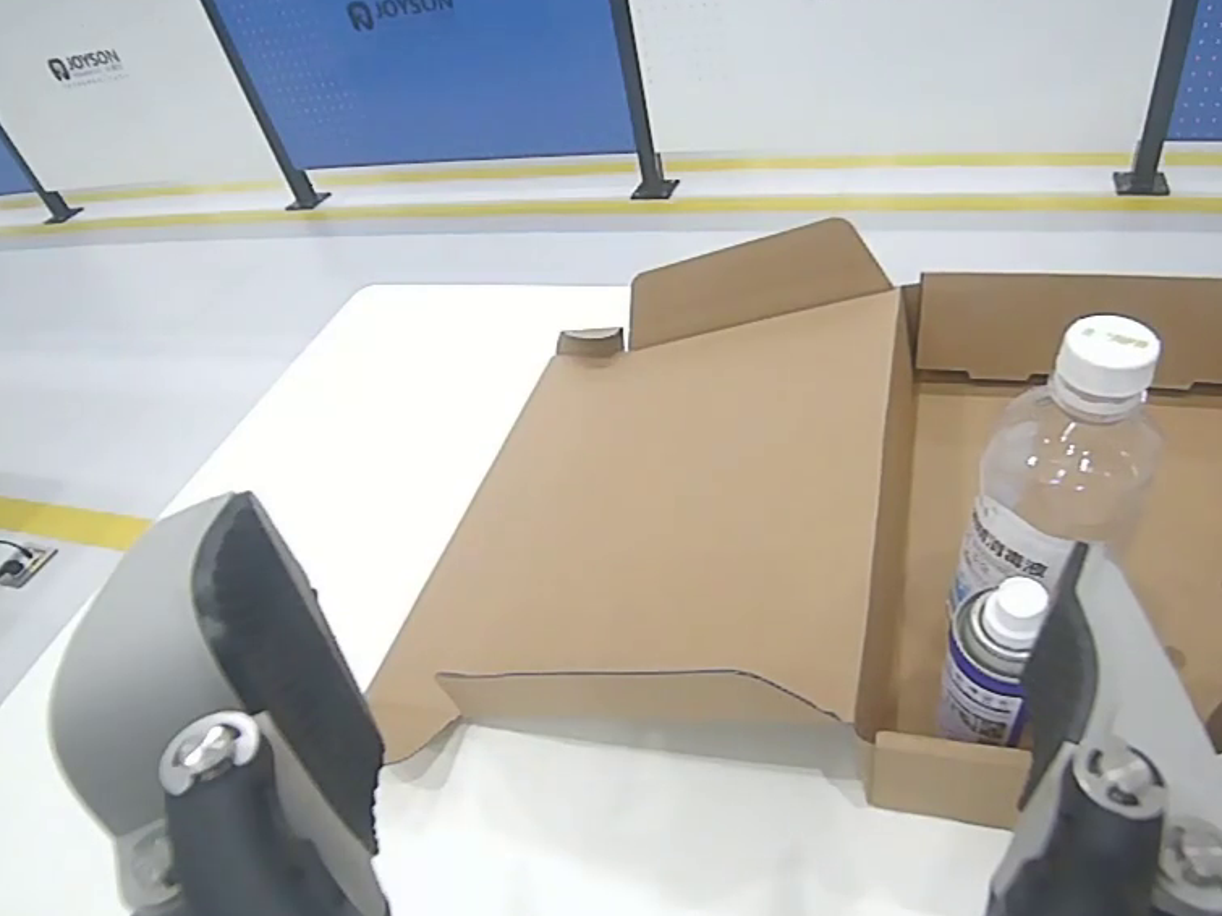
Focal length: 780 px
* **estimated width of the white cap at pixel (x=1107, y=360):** 3.0 cm
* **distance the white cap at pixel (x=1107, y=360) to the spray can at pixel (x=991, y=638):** 10.3 cm
